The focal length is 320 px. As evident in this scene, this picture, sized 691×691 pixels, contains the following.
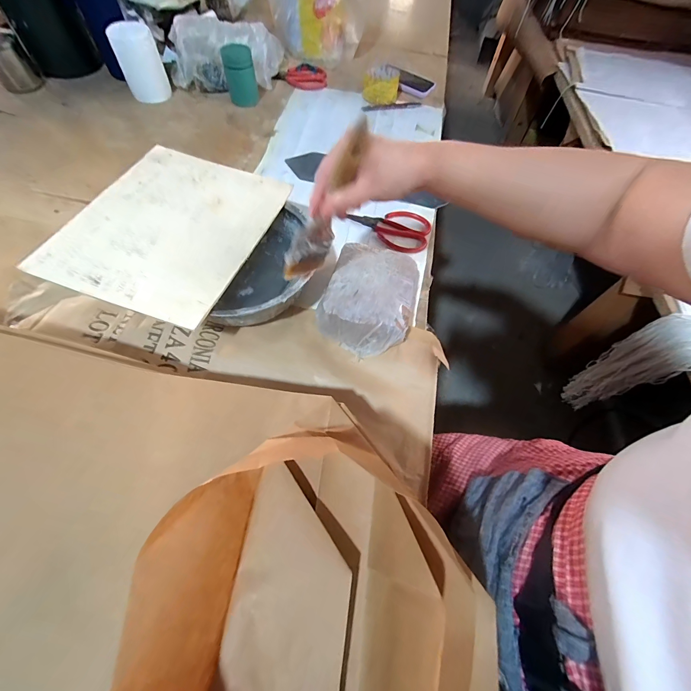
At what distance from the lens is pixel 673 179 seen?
25.8 cm

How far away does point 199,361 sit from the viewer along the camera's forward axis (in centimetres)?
41.7

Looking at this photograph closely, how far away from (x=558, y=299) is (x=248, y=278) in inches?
54.59

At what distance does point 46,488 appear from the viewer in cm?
26.2

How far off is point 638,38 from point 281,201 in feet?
6.347

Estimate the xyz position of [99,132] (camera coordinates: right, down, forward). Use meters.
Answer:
(-0.498, -0.429, 0.644)

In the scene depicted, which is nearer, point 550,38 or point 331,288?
point 331,288

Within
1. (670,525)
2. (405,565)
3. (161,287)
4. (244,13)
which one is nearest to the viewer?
(670,525)

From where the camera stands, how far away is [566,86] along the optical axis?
3.944 ft

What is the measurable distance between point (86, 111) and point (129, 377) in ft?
2.296

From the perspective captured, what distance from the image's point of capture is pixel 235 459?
0.280m

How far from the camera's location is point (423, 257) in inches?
21.31

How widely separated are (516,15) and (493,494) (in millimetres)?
2635

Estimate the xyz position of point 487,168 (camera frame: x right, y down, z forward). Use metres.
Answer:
(0.135, -0.168, 0.303)

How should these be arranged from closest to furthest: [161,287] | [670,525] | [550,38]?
[670,525], [161,287], [550,38]

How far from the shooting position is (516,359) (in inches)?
49.37

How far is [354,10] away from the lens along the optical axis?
78.8 cm

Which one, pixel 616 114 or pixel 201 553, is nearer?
pixel 201 553

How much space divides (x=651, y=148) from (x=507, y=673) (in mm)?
1583

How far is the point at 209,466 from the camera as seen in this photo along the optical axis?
10.99 inches

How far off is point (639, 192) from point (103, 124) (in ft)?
2.951

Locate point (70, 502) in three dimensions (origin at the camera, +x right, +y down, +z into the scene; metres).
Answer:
(-0.225, 0.129, 0.262)

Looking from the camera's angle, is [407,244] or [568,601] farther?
[407,244]
